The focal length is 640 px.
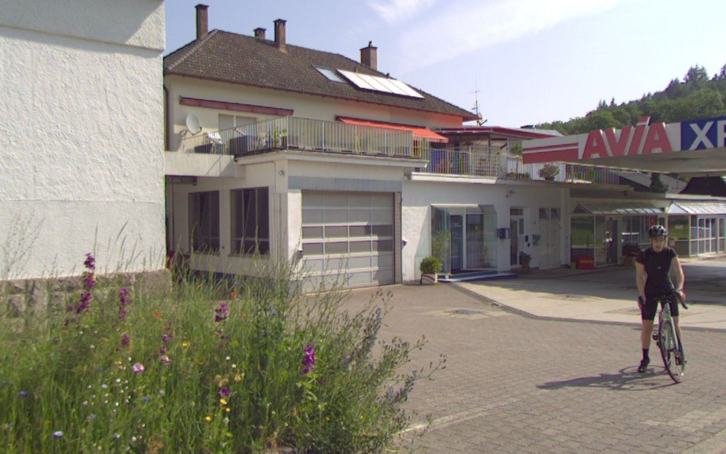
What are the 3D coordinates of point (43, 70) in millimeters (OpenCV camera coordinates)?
(-3436, -1626, 6644)

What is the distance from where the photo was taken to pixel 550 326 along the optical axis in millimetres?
12589

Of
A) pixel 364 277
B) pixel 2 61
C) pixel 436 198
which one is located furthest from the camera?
pixel 436 198

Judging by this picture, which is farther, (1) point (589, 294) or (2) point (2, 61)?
(1) point (589, 294)

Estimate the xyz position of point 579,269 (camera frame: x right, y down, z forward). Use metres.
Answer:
(8.88, 1.68, 27.46)

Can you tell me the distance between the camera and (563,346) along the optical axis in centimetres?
1008

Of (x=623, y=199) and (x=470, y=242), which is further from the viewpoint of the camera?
(x=623, y=199)

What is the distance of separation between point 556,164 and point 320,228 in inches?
566

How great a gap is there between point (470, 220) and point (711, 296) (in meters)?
9.27

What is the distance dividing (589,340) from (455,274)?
1234 cm

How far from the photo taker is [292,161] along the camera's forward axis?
18432mm

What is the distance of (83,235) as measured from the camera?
22.7 feet

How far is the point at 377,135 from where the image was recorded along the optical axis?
21.0 metres

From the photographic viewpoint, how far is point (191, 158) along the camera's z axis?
1856cm

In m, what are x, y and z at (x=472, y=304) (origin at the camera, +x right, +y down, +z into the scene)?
(2.71, 1.89, 16.45)

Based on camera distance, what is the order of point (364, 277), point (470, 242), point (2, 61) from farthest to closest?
point (470, 242)
point (364, 277)
point (2, 61)

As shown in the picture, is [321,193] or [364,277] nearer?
[321,193]

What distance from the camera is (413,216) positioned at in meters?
22.3

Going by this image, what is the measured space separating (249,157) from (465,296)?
7456 mm

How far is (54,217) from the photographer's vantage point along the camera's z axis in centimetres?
671

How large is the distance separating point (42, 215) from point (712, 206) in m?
41.3

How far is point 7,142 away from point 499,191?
21542 millimetres

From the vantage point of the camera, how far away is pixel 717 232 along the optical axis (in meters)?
43.7
